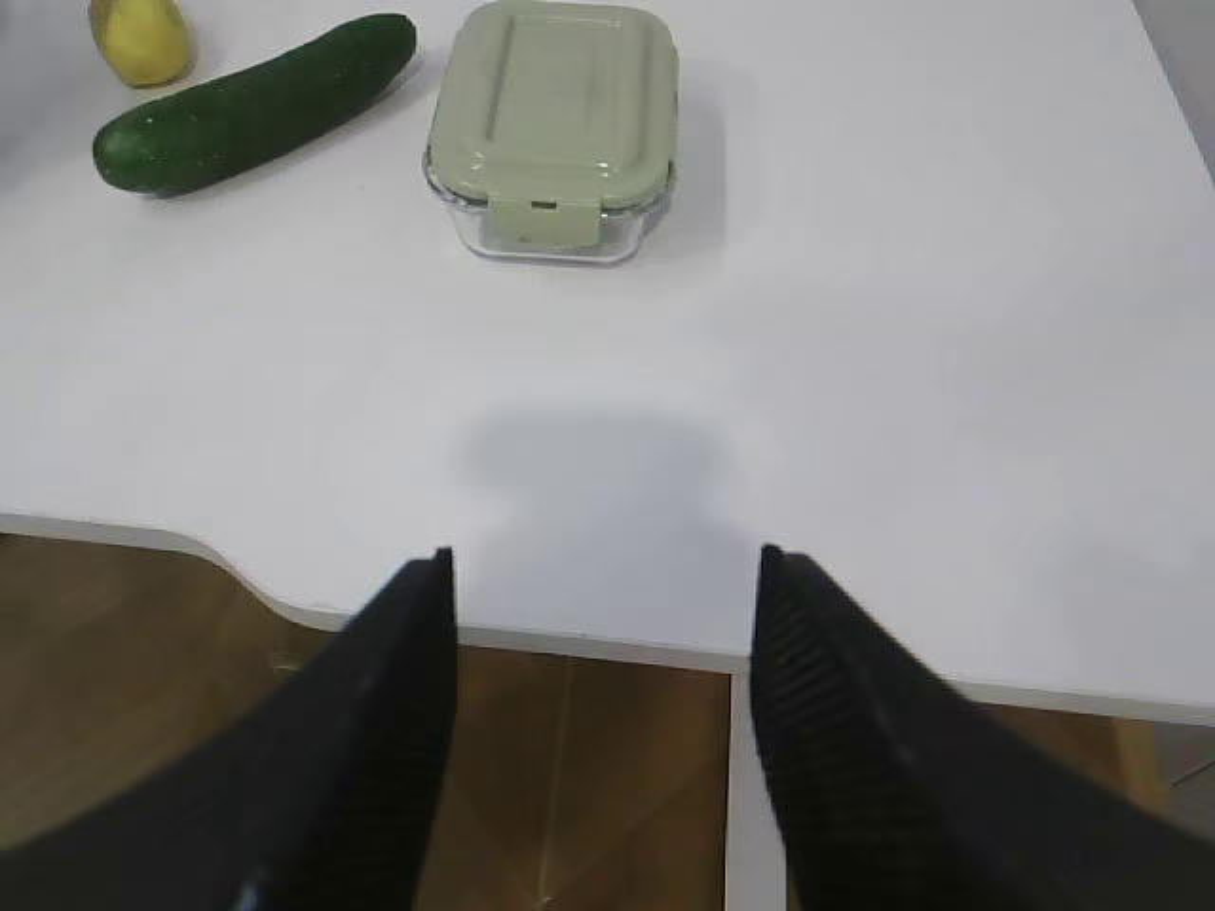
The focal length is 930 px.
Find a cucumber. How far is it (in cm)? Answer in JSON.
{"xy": [253, 103], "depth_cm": 43.5}
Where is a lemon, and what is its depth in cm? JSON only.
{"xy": [141, 38], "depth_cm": 46.7}
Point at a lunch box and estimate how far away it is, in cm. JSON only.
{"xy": [553, 124], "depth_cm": 39.5}
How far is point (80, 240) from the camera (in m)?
0.425
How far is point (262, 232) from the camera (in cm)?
43.1
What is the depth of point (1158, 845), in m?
0.062
